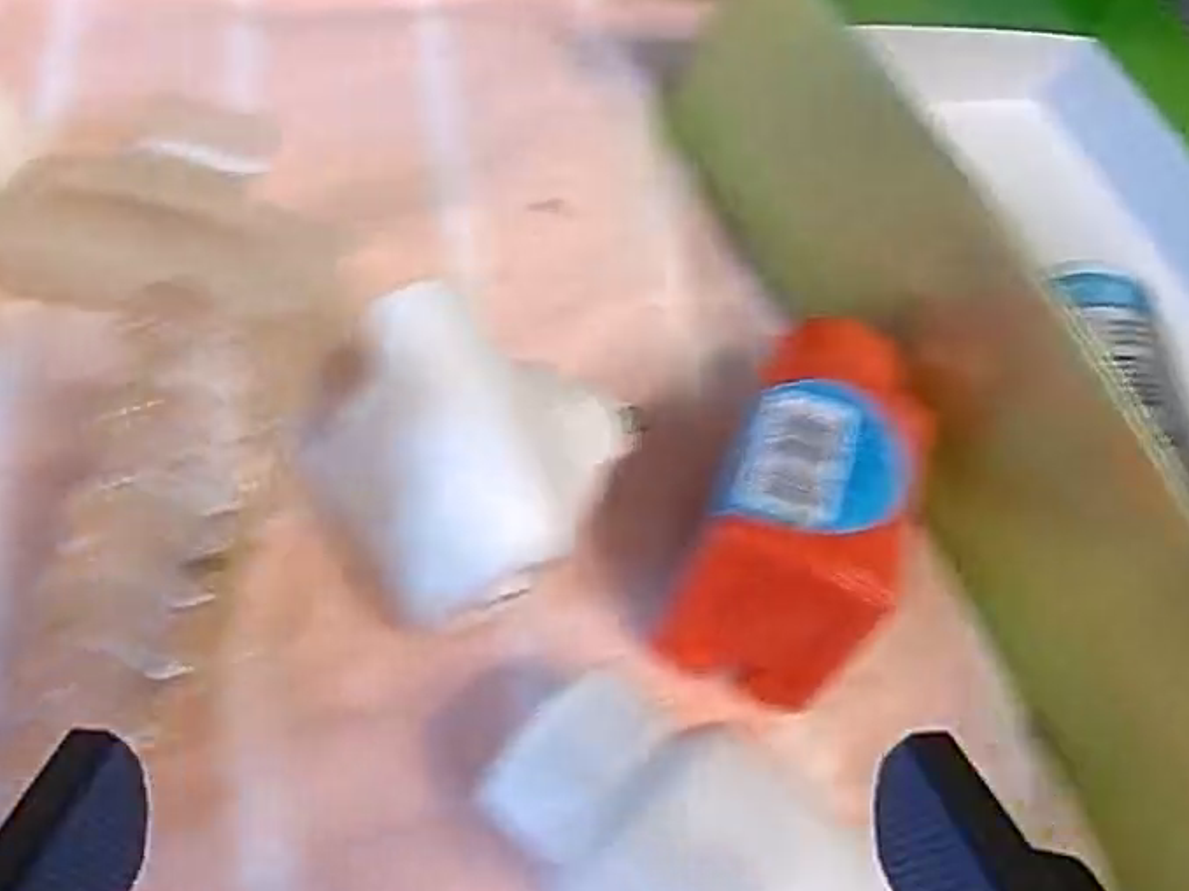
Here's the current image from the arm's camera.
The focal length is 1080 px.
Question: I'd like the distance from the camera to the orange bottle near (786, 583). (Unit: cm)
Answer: Roughly 18.1 centimetres.

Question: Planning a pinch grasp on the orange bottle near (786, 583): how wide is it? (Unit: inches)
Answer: Roughly 1.3 inches.

